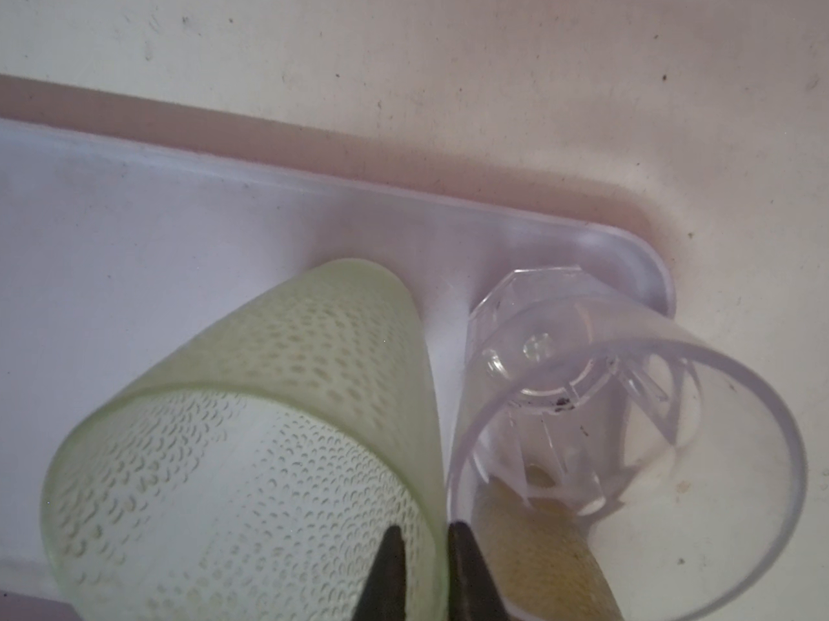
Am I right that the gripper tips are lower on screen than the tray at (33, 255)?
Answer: yes
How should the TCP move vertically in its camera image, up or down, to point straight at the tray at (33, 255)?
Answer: up
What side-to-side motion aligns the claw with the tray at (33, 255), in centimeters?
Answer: 16.9 to the left
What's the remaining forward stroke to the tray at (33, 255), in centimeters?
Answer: 11.0
